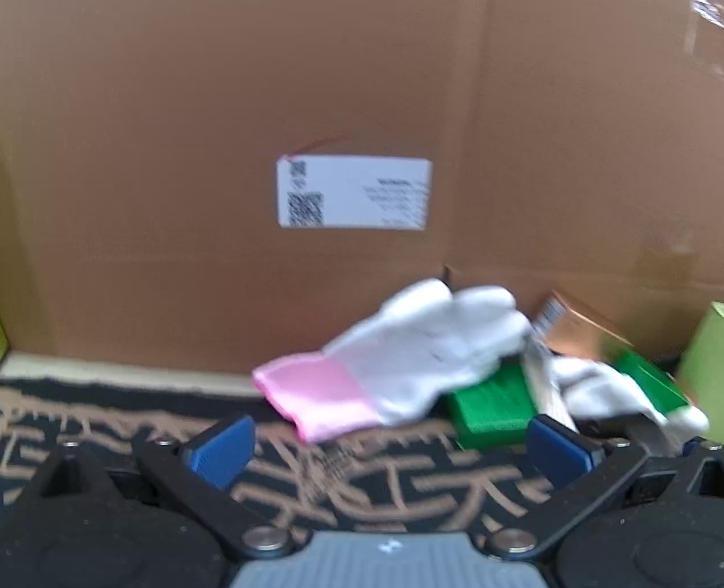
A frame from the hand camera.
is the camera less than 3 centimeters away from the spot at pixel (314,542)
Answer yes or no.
No
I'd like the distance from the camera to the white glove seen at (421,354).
24.8 centimeters
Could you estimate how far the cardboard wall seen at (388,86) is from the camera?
19.1 centimeters
